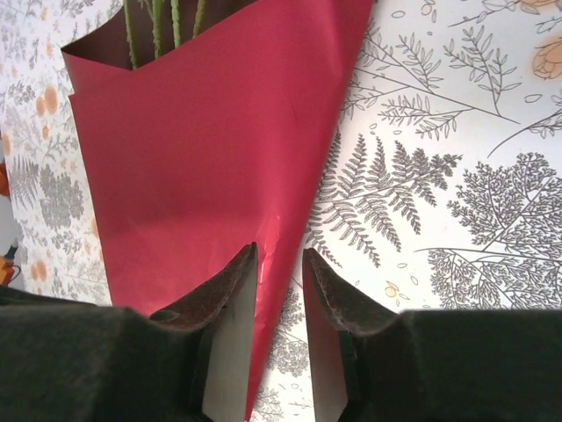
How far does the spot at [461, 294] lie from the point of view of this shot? 8.4 in
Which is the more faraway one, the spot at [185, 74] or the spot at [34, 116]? the spot at [34, 116]
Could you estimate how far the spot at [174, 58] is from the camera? 10.3 in
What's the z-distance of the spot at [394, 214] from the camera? 9.1 in
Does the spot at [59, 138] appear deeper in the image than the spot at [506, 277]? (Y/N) Y
